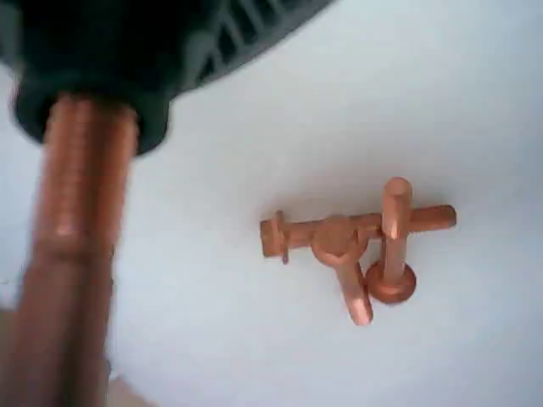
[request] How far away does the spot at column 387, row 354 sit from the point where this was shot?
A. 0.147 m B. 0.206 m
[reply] B.
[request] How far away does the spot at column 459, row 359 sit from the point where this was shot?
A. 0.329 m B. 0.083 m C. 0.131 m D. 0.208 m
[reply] D.
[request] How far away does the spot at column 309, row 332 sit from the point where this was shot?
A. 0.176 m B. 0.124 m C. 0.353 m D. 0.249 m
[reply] A.
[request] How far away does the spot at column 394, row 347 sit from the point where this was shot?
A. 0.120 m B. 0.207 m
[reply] B.
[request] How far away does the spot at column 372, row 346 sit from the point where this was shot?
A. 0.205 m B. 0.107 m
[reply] A.
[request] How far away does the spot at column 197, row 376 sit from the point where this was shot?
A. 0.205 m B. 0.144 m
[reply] A.
